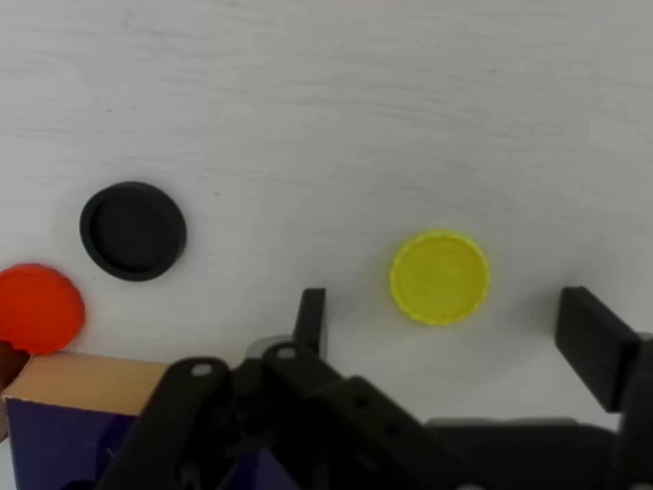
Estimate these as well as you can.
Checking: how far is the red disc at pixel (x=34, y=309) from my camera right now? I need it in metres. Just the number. 0.171
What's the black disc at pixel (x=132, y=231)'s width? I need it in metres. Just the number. 0.033
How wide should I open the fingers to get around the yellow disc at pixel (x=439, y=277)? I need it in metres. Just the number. 0.032
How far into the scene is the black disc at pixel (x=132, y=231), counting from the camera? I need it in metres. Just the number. 0.160
